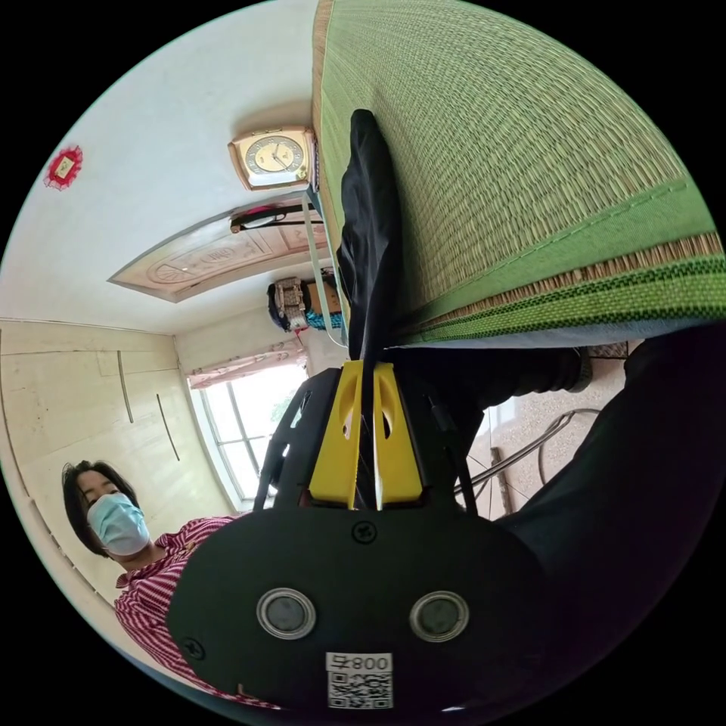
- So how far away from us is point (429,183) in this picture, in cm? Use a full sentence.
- In camera coordinates, point (429,183) has a depth of 12.1 centimeters.
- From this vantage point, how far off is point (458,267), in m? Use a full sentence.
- Point (458,267) has a depth from the camera of 0.120 meters.
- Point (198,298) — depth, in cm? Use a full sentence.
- From where the picture was taken, point (198,298) is about 193.9 centimeters away.
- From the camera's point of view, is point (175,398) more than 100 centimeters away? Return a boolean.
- True
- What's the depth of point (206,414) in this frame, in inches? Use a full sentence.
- Measured from the camera, point (206,414) is 126.4 inches away.
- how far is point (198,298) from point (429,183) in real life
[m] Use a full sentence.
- Going straight from point (429,183) to point (198,298) covers 2.789 meters.
